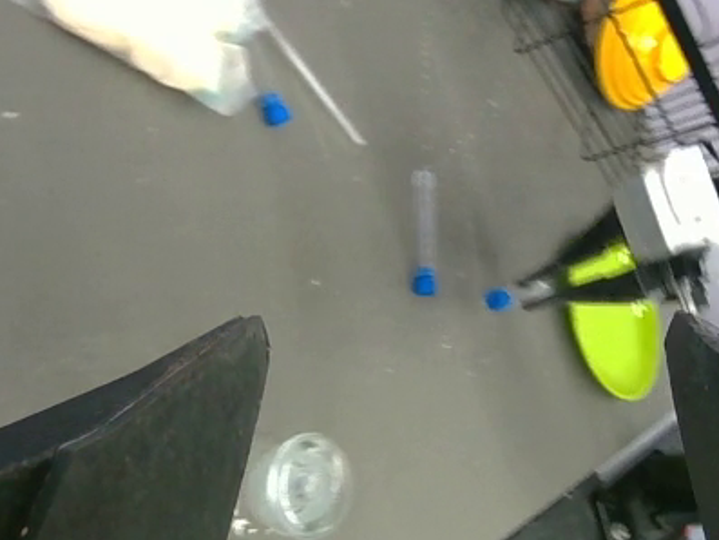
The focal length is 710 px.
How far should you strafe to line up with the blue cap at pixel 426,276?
2.4 centimetres to the left
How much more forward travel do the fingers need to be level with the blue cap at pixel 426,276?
19.6 centimetres
